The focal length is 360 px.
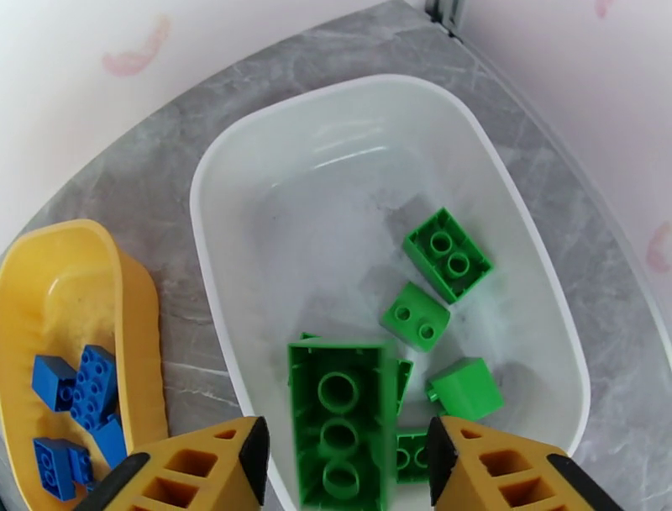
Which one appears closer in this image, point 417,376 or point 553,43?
point 417,376

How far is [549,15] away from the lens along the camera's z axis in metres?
0.209

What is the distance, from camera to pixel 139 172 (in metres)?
0.255

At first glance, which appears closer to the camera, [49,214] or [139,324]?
[139,324]

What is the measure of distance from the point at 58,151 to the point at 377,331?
317 mm

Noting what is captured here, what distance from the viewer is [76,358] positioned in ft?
0.695

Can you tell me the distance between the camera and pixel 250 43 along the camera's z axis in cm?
26.9

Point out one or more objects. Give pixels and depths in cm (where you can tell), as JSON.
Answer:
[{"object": "white tray", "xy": [252, 169], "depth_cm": 21.1}, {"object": "long green lego", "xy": [341, 433]}]

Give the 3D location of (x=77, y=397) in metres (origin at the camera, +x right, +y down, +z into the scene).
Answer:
(-0.195, 0.102, 0.184)

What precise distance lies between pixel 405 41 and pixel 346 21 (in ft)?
0.208

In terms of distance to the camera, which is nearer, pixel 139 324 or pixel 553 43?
pixel 139 324

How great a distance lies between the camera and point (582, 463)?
0.179 meters

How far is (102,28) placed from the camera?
0.543 feet

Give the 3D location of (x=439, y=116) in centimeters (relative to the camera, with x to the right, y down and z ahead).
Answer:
(5.7, -8.4, 19.3)

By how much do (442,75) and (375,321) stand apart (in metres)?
0.211

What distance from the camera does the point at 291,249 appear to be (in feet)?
0.743

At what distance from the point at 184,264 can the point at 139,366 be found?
84 millimetres

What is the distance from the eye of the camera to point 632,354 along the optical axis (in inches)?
7.74
